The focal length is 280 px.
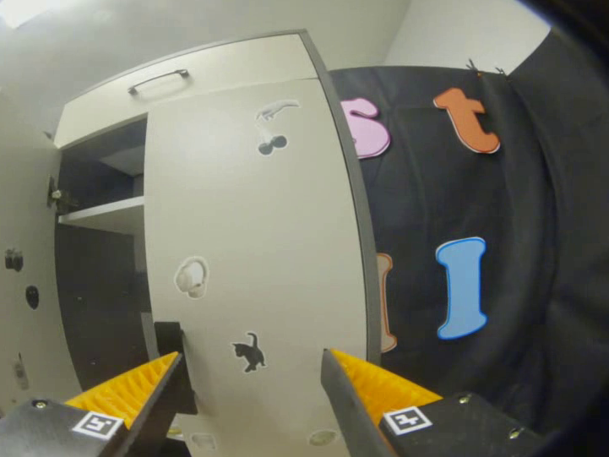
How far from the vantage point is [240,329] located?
26.3 centimetres

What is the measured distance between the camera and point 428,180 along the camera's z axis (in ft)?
2.14

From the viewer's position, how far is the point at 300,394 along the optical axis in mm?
252

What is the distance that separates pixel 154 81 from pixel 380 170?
0.57m

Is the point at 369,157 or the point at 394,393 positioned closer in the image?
the point at 394,393

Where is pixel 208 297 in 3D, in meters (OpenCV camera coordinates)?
(-0.101, 0.085, 0.268)

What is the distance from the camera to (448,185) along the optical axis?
63.8 centimetres

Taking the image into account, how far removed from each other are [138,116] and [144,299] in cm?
49.1

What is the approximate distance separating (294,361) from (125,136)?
0.47 m

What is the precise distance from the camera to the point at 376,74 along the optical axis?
740 mm

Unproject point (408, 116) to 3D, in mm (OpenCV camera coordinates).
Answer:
(312, -358, 682)

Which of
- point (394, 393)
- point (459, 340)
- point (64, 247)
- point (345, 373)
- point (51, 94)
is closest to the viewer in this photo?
point (394, 393)

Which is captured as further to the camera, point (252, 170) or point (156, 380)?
point (252, 170)

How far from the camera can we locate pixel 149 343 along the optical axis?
0.55 m

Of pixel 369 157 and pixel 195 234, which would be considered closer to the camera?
pixel 195 234

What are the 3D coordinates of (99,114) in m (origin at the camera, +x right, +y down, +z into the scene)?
(-0.346, -0.242, 0.338)

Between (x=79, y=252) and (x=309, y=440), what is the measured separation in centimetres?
53.5

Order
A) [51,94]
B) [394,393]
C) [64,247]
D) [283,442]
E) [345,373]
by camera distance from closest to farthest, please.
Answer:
[394,393] → [345,373] → [283,442] → [64,247] → [51,94]

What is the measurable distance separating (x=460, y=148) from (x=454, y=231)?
25.8 centimetres

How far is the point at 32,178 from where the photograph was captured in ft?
0.88

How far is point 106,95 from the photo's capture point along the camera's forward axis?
34.7 centimetres

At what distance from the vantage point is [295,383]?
255mm

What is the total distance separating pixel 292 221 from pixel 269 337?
0.14 meters
